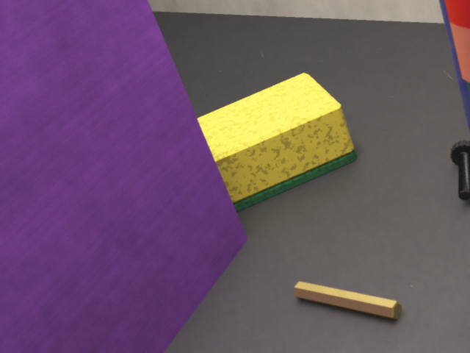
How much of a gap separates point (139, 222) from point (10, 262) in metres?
0.07

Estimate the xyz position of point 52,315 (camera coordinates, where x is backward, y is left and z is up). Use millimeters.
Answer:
(-312, 76, -58)

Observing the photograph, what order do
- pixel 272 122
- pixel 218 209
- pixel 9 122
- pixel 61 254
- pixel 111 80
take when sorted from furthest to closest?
pixel 272 122
pixel 218 209
pixel 111 80
pixel 61 254
pixel 9 122

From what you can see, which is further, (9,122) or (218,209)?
(218,209)

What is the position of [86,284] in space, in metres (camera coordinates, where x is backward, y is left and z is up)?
(-0.328, 0.065, -0.047)

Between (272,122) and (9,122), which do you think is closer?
(9,122)

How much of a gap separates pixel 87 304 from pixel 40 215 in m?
0.05

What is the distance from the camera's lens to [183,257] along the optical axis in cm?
38.2

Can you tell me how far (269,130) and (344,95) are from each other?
123 millimetres

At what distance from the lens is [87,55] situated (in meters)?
0.33

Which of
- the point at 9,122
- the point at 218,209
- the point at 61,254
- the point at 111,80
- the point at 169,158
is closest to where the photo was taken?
the point at 9,122

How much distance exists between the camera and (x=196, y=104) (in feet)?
2.09

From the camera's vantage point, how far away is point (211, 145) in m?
0.46

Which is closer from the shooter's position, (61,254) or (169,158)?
(61,254)

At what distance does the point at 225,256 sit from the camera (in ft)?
1.35

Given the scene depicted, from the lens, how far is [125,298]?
1.139ft

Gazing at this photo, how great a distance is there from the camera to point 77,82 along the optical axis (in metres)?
0.33

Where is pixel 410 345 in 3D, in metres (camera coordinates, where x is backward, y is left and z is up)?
(-0.315, -0.074, -0.071)

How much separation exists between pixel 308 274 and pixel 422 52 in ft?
0.84

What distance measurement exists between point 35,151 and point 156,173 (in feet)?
0.24

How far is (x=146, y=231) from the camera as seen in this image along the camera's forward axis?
360 millimetres

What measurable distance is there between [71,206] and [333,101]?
19.1 centimetres

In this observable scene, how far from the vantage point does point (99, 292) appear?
1.096ft
